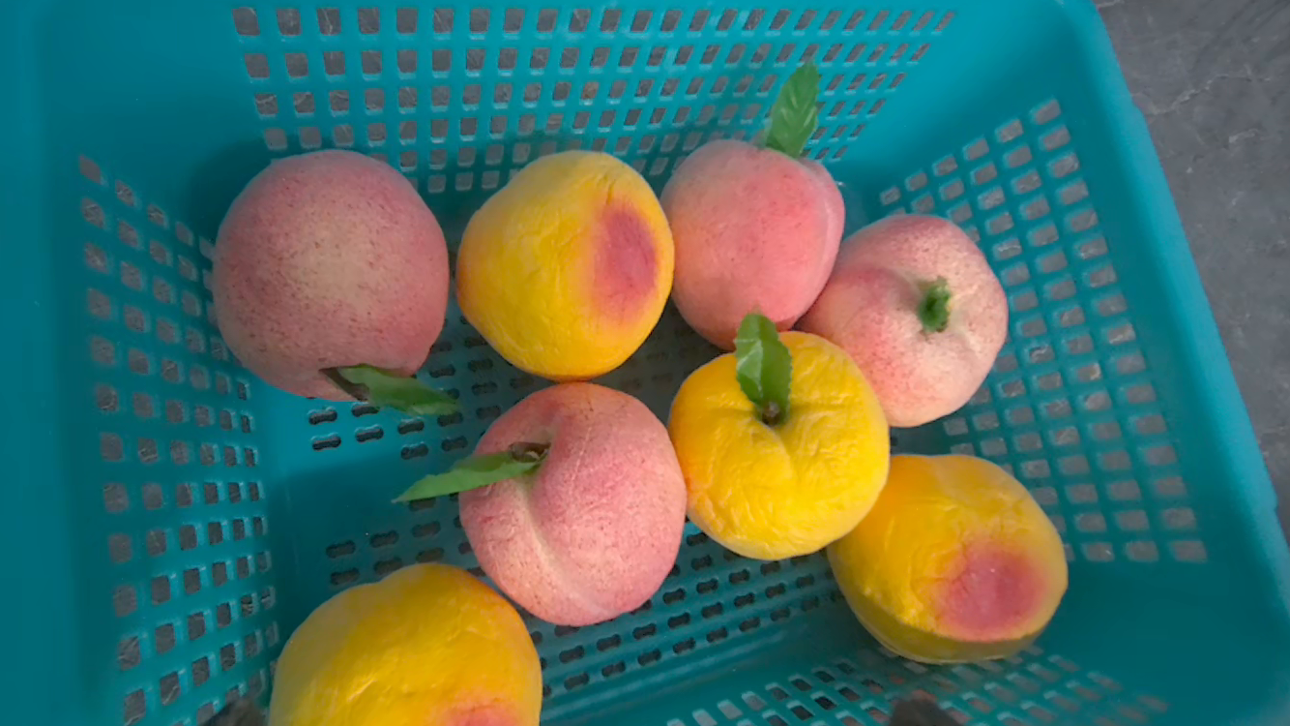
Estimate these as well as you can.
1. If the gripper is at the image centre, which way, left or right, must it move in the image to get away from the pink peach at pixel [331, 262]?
right
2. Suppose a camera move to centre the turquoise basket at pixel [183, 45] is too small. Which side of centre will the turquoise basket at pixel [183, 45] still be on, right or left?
left
